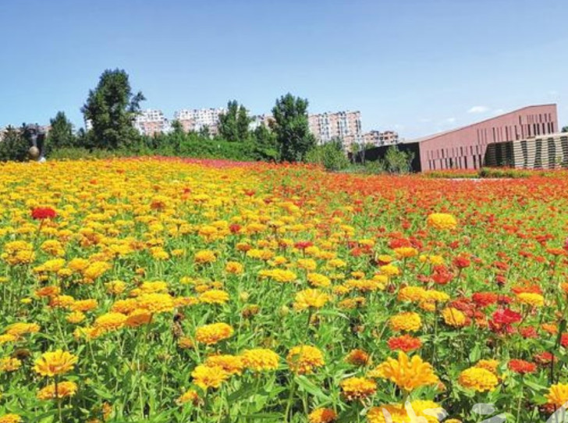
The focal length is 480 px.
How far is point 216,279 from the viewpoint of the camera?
11.2 ft

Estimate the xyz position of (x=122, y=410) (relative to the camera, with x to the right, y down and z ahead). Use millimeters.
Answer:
(-650, 804, 2006)

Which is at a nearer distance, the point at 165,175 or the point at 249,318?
the point at 249,318

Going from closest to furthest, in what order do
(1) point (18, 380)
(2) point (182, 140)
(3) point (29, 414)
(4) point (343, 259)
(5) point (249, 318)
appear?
(3) point (29, 414), (1) point (18, 380), (5) point (249, 318), (4) point (343, 259), (2) point (182, 140)

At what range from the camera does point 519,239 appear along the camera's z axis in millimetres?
7312

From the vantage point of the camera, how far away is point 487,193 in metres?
11.6

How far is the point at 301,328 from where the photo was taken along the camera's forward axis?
9.05 ft

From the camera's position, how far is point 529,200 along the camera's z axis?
10.9m

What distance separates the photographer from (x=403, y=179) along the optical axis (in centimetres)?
1637

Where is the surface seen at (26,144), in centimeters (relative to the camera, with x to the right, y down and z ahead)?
(-2805, -731, 5441)

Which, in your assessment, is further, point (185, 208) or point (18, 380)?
point (185, 208)

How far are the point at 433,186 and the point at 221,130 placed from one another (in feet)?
150

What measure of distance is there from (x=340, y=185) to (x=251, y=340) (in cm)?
900

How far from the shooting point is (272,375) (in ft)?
6.72

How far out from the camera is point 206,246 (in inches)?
183

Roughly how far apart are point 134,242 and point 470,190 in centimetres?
1028

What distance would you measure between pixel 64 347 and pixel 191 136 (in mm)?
41404

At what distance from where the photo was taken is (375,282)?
2.79 m

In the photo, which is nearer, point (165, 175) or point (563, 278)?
point (563, 278)

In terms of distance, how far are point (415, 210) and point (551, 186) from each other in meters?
5.55

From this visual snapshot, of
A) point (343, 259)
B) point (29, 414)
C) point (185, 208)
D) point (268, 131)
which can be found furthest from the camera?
point (268, 131)

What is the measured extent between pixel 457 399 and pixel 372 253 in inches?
98.3

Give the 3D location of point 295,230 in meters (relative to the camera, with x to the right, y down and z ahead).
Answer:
(0.11, 0.18, 4.63)
